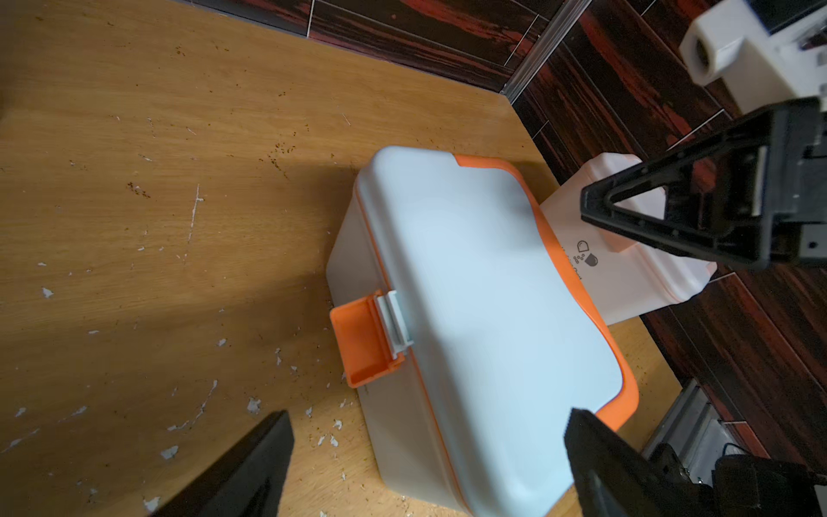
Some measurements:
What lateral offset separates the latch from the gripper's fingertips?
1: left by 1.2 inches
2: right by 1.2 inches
1
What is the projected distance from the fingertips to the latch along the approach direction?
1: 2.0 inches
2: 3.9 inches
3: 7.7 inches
1
